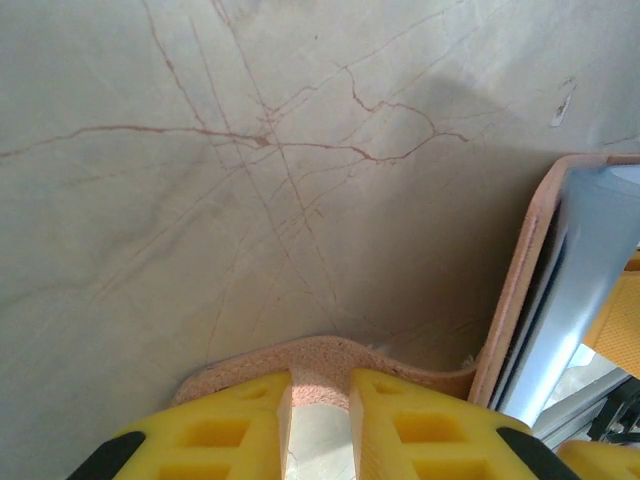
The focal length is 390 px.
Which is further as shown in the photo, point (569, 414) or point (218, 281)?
point (569, 414)

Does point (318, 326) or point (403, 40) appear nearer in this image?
point (403, 40)

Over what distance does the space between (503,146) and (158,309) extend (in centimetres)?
8.9

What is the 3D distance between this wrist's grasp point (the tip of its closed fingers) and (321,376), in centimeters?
0.4

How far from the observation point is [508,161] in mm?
103

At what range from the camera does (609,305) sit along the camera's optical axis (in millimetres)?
130

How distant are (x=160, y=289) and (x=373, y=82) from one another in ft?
0.171

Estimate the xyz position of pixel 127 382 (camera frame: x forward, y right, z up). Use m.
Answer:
(0.071, -0.034, -0.026)

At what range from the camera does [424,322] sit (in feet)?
0.379

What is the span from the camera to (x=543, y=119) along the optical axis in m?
0.103

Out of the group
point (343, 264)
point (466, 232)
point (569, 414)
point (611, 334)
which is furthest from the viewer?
point (569, 414)

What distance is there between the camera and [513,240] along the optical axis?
0.123 meters

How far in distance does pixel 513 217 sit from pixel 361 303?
0.187 ft

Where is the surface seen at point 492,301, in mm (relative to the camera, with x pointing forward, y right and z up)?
(134, 61, -21)

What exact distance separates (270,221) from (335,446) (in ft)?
0.274

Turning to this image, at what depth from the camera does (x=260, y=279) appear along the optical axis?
3.01 inches

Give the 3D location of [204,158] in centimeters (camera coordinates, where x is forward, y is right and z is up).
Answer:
(6.0, -1.7, 1.3)

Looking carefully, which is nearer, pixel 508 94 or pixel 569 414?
pixel 508 94

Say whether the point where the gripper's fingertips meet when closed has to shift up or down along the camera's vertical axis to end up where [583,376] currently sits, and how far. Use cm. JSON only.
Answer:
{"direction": "down", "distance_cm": 5.1}

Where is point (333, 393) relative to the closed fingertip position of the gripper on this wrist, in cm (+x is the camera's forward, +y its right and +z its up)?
(0.8, 0.4, -0.4)

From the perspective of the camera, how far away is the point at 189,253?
6.6cm

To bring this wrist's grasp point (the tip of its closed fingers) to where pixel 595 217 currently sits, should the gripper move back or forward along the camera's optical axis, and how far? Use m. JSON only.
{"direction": "forward", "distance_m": 0.029}

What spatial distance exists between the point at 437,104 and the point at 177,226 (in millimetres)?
57

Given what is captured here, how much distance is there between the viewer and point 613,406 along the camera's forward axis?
1.082 feet

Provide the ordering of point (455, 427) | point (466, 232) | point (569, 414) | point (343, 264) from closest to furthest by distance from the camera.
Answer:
point (455, 427), point (343, 264), point (466, 232), point (569, 414)

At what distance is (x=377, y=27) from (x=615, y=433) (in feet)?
1.401

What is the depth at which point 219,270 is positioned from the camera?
71 mm
